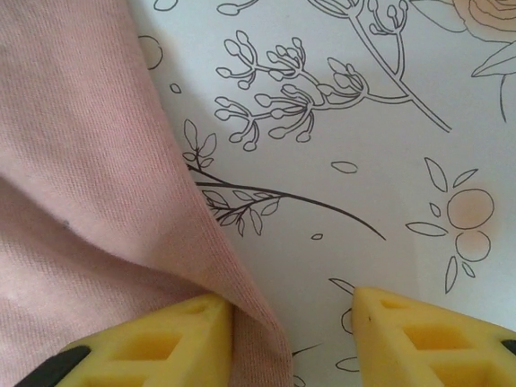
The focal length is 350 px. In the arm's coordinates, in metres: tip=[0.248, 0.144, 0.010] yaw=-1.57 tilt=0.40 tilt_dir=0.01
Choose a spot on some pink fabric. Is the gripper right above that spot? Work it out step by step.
Pink fabric: pixel (110, 234)
Spot straight below the gripper: (294, 304)
Error right in the picture ≈ -0.046 m
Error up in the picture ≈ 0.021 m
Picture right, in the arm's axes = (cos(yaw), sin(yaw)) = (cos(-1.57), sin(-1.57)) = (0.001, -1.000)
Picture up, in the arm's axes = (-sin(yaw), cos(yaw)) = (1.000, 0.001)
Move = error right × picture right + error up × picture up = -0.046 × (0.001, -1.000) + 0.021 × (1.000, 0.001) = (0.021, 0.046) m
New position = tip + move = (0.248, 0.144) + (0.021, 0.046) = (0.269, 0.190) m
Distance to move = √(0.021² + 0.046²) = 0.051 m
Lined up (within 0.02 m)? 0.051 ≥ 0.02, so no
